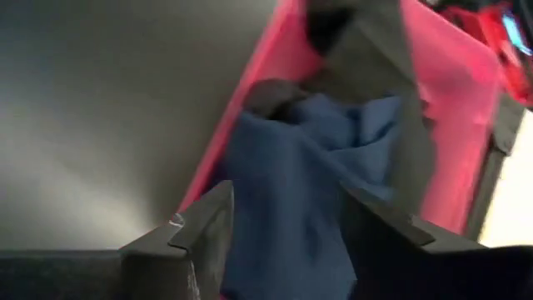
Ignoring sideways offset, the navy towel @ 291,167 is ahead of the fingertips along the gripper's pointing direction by 2.9 cm.
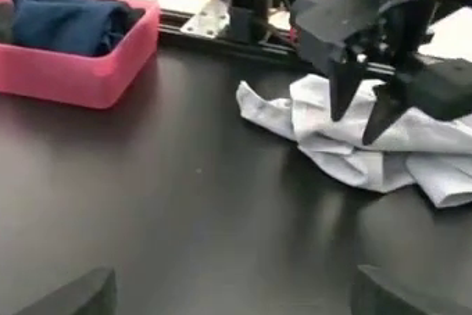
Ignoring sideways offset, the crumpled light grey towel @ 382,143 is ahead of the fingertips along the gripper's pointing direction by 31.7 cm.
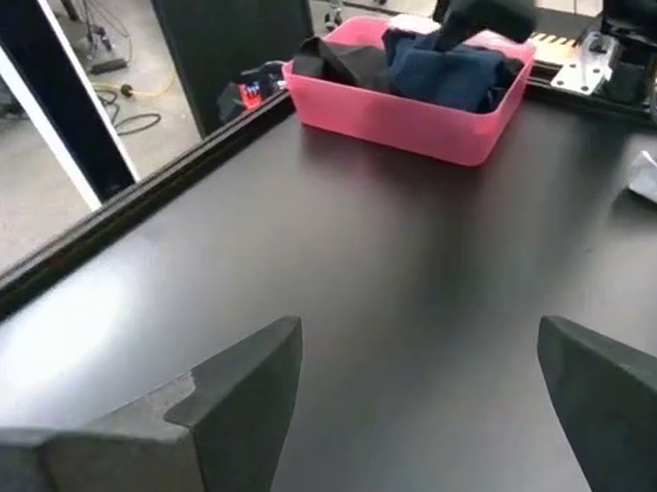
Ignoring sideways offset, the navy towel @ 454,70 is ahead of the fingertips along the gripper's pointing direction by 38.5 cm.
